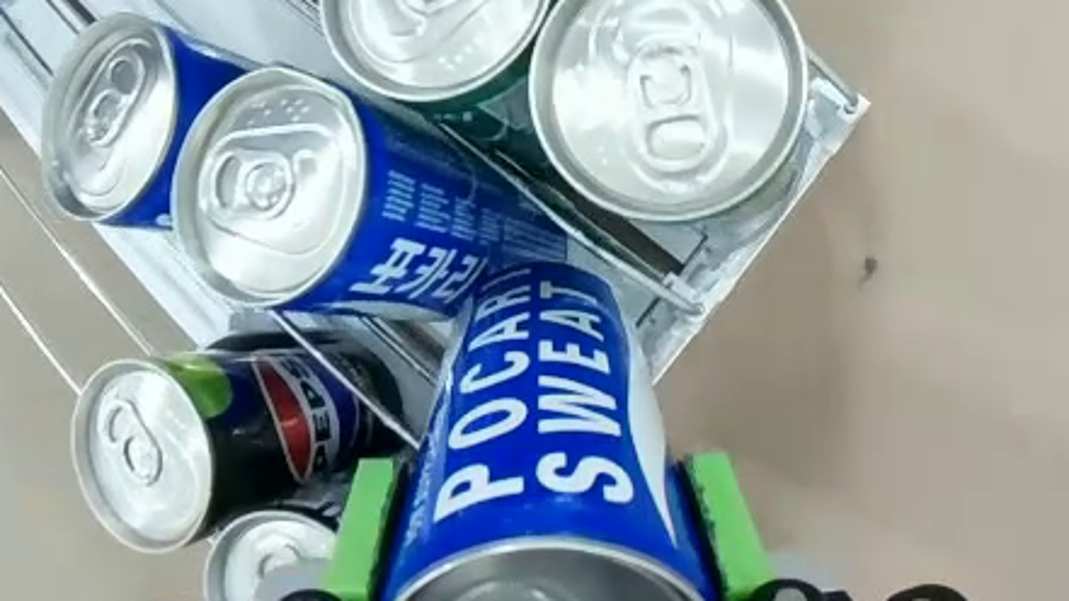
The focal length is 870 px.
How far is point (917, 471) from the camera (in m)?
0.274
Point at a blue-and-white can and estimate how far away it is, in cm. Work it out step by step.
Position in the image: (316, 202)
Edge pixels: (319, 309), (410, 127)
Span in pixels = √((410 − 319)² + (309 − 127)²) = 203 px
Actual span ≈ 4.5 cm
Depth = focal length × actual span ÷ span in pixels = 870 × 4.5 ÷ 203 = 19.3 cm
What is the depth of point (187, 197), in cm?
18.5
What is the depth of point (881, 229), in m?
0.281
